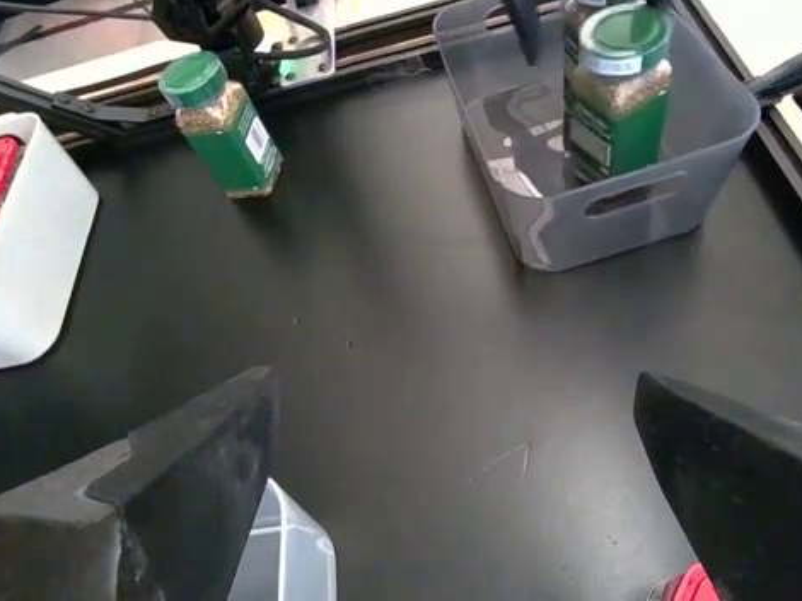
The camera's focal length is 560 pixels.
[request] Forward distance along the gripper's pointing direction, fingertips to the grey bin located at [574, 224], in mm?
[reply] 208 mm
[request] Should the TCP slide left or right to align with the grey bin?
[reply] Right
